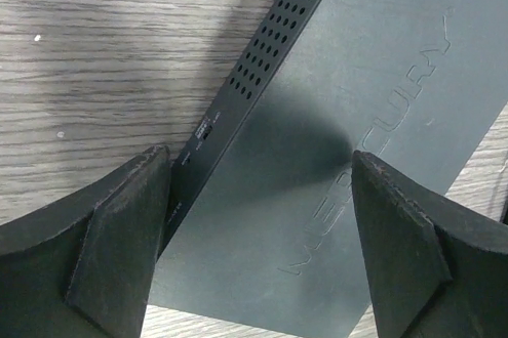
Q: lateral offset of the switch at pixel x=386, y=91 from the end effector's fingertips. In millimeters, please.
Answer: right: 42
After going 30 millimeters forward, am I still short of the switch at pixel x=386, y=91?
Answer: no
